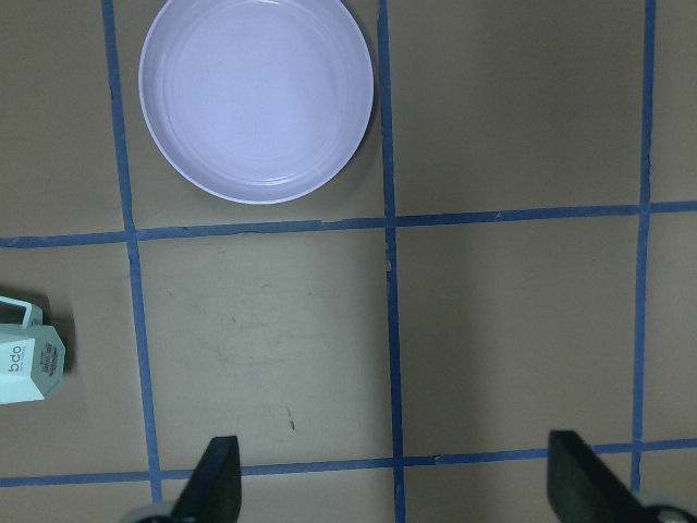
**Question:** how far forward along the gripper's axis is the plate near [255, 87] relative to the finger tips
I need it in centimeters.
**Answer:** Roughly 31.1 cm.

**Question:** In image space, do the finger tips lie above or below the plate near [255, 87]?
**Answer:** The finger tips appear below the plate near [255, 87] in the photo.

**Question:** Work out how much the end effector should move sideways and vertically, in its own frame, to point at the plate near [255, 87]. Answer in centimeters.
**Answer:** Shift 10.0 cm left and 18.0 cm up.

